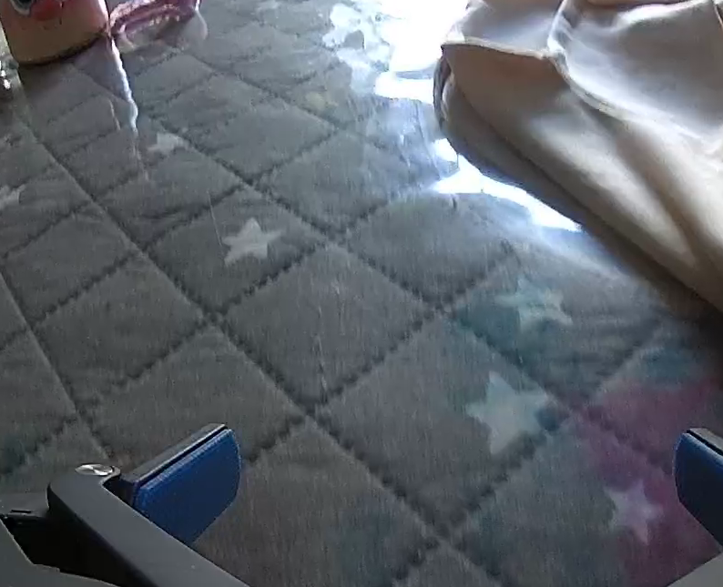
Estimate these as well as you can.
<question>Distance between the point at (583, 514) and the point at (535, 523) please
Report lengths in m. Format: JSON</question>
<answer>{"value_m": 0.012}</answer>
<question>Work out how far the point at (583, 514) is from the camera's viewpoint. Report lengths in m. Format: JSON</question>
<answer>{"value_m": 0.160}</answer>
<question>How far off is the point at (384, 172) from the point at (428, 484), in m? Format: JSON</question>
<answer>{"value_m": 0.147}</answer>
